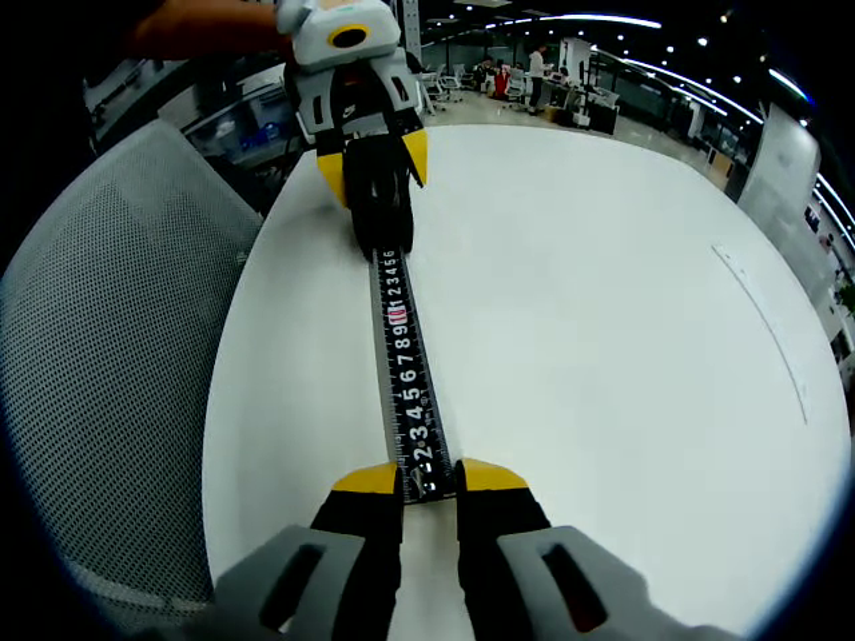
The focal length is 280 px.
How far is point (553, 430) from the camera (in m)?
0.134
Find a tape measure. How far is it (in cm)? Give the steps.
Pixel: (408, 394)
Edges: (386, 380), (427, 370)
Span in the image = sqrt((427 - 386)^2 + (380 - 370)^2) = 42 px
Real span: about 2.2 cm
Distance = focal length * real span / span in the image = 280 * 2.2 / 42 = 14.7 cm
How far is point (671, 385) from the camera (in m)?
0.139
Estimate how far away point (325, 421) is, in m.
0.143
